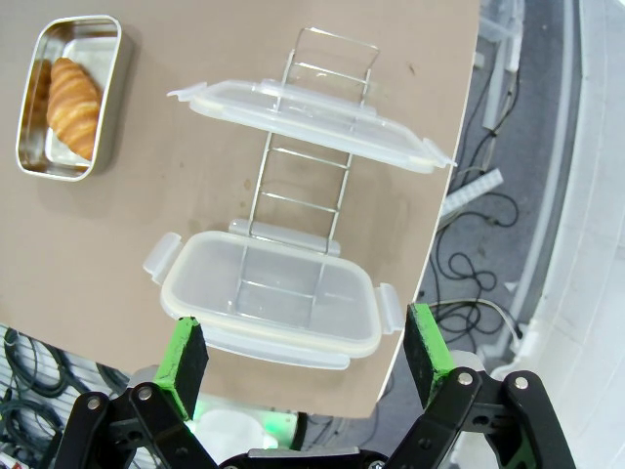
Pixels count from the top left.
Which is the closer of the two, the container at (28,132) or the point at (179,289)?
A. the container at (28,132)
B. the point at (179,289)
B
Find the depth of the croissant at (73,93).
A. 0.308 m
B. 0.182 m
A
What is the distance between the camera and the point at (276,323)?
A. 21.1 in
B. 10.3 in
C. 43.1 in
B
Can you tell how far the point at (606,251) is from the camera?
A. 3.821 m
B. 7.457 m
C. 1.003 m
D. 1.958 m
C
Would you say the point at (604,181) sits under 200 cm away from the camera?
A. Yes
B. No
A
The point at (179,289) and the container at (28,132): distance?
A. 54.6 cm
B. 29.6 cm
B
